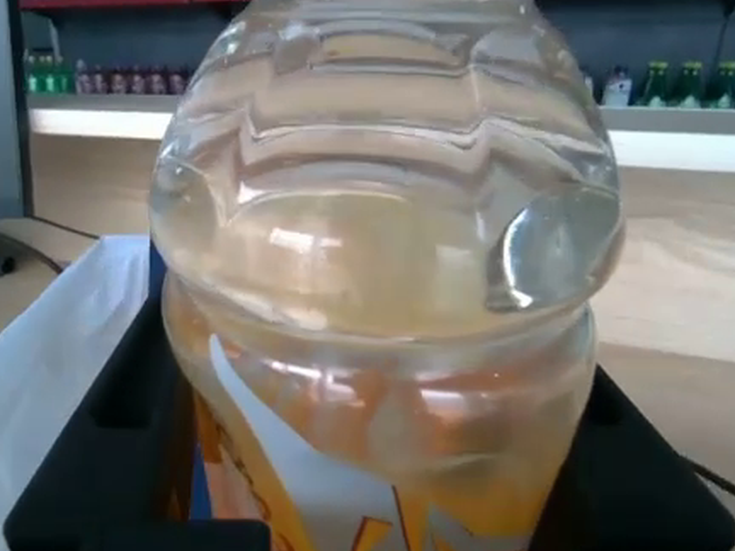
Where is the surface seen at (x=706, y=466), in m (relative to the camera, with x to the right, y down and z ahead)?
(0.200, 0.114, 0.357)

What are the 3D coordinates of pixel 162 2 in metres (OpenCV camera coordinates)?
(-0.604, -0.806, 1.566)

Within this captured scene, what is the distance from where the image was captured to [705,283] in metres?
0.428

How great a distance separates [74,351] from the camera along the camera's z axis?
23.2cm

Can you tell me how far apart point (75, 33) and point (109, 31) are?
11.1cm

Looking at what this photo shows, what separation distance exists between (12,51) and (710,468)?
0.550m

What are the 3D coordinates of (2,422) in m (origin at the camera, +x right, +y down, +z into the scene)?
(-0.138, 0.056, 0.192)

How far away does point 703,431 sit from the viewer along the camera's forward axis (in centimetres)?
38.7

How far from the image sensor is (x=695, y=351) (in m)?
0.446

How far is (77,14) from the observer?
1655mm

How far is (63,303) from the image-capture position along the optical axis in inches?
9.03

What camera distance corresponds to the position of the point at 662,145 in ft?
0.993

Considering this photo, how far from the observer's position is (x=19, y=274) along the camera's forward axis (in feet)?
1.848

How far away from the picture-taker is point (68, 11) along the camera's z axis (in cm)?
164.3
